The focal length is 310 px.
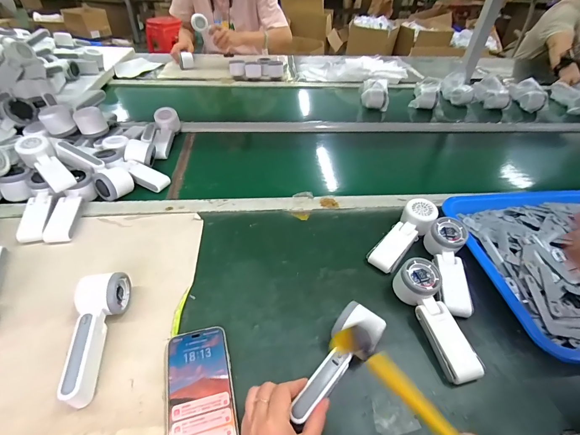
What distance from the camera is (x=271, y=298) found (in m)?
0.48

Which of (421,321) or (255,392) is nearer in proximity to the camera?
(255,392)

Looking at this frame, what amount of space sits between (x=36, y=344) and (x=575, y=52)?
7.966ft

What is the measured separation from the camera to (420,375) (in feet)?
1.32

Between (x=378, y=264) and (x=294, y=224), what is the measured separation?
0.17 m

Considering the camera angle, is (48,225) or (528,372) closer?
(528,372)

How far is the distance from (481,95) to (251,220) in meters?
0.97

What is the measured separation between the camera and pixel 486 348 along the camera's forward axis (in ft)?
1.42

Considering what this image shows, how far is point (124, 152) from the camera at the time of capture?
685 mm

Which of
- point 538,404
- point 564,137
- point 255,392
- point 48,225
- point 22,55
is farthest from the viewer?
point 564,137

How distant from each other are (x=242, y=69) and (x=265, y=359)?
1085 mm

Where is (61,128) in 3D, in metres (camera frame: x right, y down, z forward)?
(-0.516, -0.201, 0.697)

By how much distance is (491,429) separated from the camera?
1.200ft

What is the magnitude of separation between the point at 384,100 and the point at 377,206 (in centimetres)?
52.8

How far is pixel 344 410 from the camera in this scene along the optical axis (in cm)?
37.6

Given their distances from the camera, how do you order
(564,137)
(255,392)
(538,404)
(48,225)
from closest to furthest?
(255,392) < (538,404) < (48,225) < (564,137)

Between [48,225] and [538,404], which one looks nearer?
[538,404]

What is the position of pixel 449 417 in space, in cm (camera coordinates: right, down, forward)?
(19.1, 24.0, 37.0)

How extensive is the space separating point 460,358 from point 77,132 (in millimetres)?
874

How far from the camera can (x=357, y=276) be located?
51.1 cm

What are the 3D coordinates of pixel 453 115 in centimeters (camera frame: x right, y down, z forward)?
(59.0, -37.0, 111.3)

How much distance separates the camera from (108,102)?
1.10 metres

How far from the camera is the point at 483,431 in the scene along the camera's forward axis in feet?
1.20
